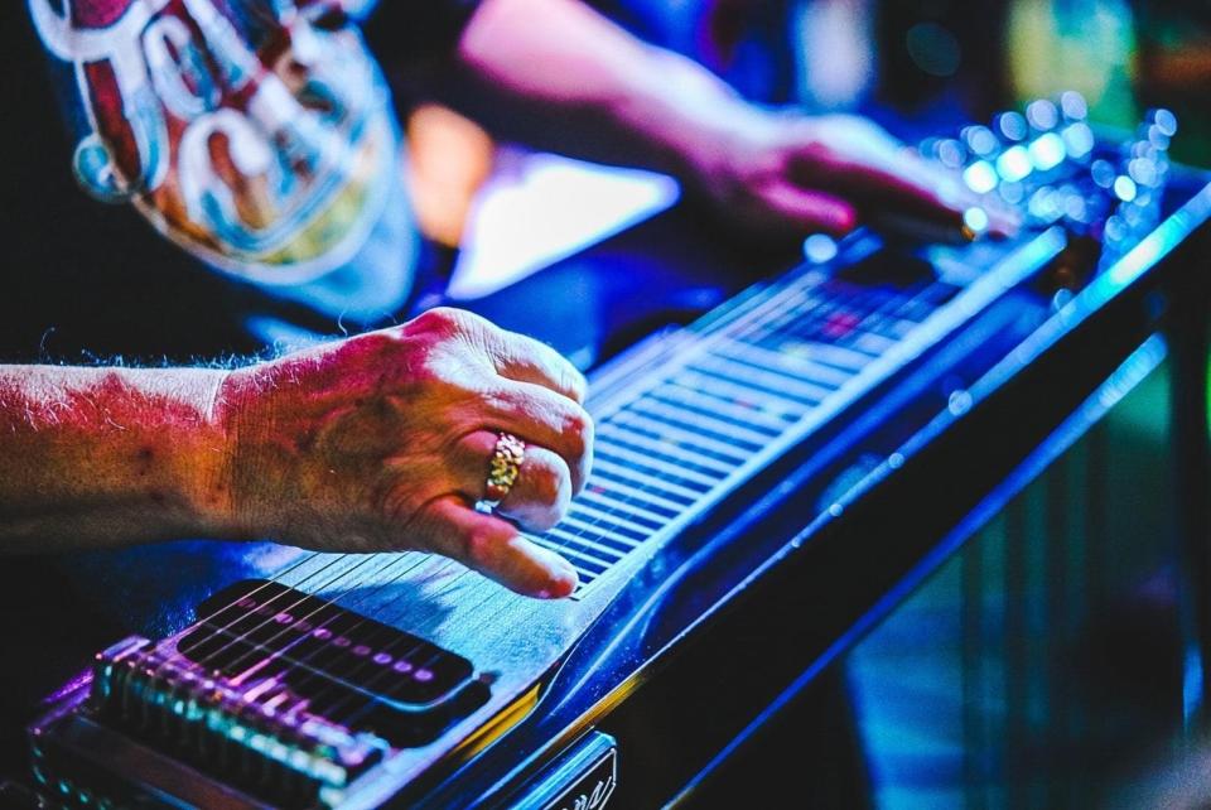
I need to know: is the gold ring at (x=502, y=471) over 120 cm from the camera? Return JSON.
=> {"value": false}
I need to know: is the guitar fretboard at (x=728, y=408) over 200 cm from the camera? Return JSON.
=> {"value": false}
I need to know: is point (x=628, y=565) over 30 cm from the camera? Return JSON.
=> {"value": true}
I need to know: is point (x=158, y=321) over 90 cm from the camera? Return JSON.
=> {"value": false}
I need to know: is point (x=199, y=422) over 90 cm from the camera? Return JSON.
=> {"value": false}
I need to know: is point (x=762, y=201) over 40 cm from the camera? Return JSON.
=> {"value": true}
